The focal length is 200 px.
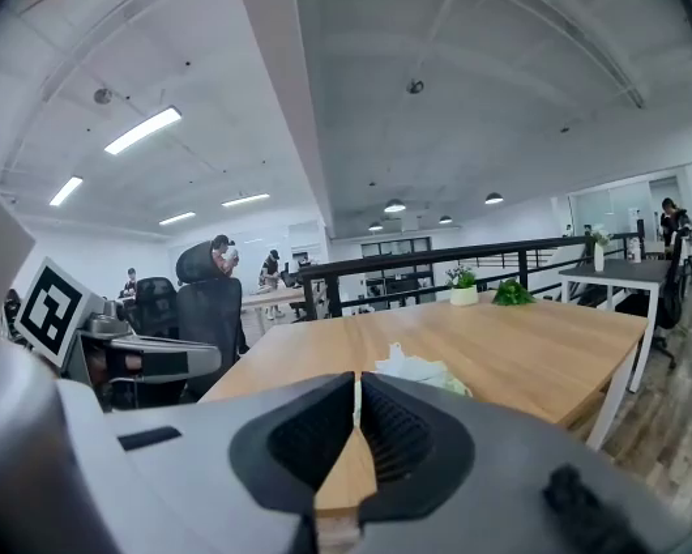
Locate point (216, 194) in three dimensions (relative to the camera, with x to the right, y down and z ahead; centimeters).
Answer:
(-371.7, -234.2, 484.4)

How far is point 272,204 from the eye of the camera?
5.518 metres

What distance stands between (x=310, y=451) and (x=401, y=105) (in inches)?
155.93

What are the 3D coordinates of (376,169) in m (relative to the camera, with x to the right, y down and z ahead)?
(0.760, -2.749, 4.602)

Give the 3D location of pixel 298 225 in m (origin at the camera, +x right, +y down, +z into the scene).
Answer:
(-1.376, -1.479, 5.500)

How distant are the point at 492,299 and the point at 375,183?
5.357 m

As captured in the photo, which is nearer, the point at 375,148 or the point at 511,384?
the point at 511,384

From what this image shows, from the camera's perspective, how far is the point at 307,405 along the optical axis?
69 mm

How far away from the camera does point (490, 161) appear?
13.240 feet

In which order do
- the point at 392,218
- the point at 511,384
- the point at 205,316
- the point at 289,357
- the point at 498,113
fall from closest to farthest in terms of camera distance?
1. the point at 511,384
2. the point at 289,357
3. the point at 205,316
4. the point at 498,113
5. the point at 392,218

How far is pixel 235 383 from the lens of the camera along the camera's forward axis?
435 mm

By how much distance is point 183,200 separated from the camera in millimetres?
4645

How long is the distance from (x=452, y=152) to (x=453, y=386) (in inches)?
209.16

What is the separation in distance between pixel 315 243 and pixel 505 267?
5.629 meters

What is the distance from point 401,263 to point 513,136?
15.973 ft

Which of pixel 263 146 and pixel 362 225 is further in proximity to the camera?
pixel 362 225

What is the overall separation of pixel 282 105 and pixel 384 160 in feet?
12.322

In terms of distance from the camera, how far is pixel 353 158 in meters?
4.111

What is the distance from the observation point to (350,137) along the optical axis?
341.4 centimetres

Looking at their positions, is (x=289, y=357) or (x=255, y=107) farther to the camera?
(x=255, y=107)

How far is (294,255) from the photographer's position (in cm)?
554.1

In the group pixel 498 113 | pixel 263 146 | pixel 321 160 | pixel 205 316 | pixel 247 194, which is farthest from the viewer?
pixel 247 194

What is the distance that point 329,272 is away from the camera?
109.6cm
